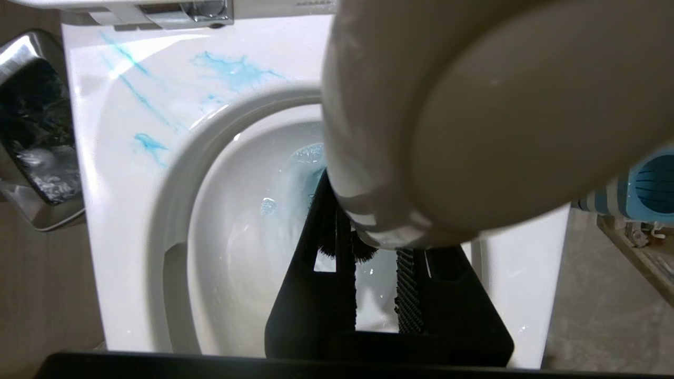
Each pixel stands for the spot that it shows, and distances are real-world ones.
The spot at (639, 216) and the spot at (261, 192) sit about 21.0 inches from each other.
Between the spot at (212, 183) and the spot at (185, 26), the one that lies farther from the camera is the spot at (212, 183).
Comparing the spot at (54, 75) with the spot at (284, 128), the object at greater depth is the spot at (54, 75).
The camera depth at the spot at (310, 32) is 10.0 inches.
The distance from the camera to the spot at (261, 192) is 15.7 inches.
Relative to the camera, the spot at (639, 216) sits at a depth of 18.7 inches.
